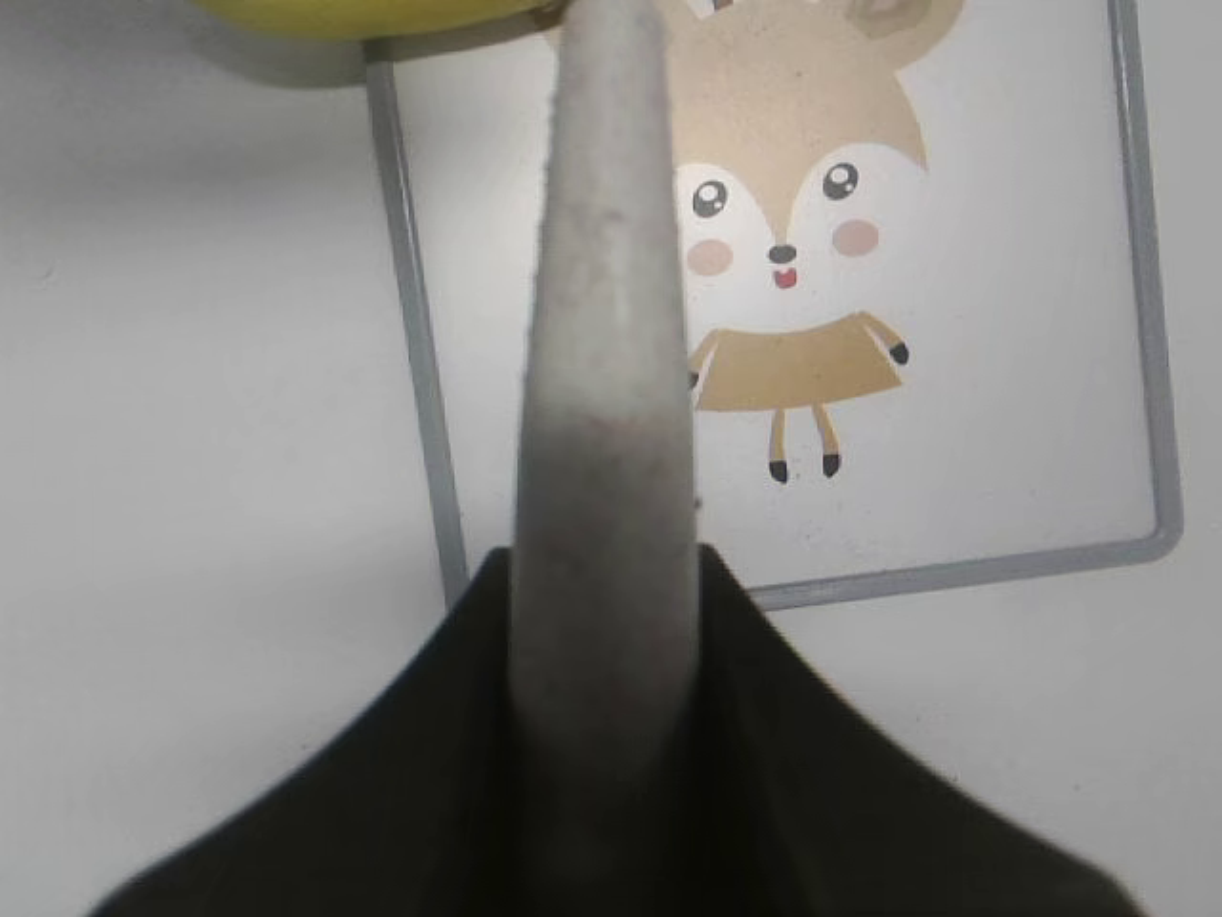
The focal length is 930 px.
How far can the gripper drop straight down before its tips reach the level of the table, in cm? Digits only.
17
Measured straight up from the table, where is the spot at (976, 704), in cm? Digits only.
0
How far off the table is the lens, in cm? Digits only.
29
